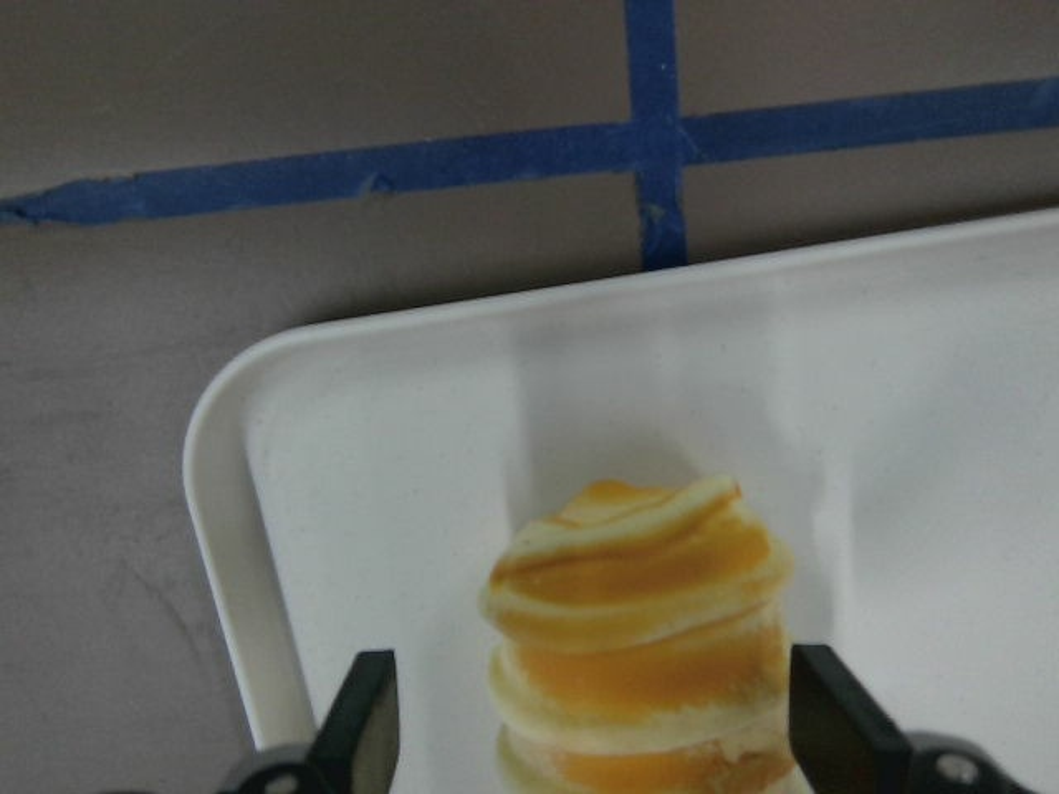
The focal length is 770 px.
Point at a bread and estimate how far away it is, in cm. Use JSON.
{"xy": [637, 645], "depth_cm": 14.6}
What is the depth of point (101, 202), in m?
0.17
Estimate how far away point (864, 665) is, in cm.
18.8
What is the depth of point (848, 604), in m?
0.18
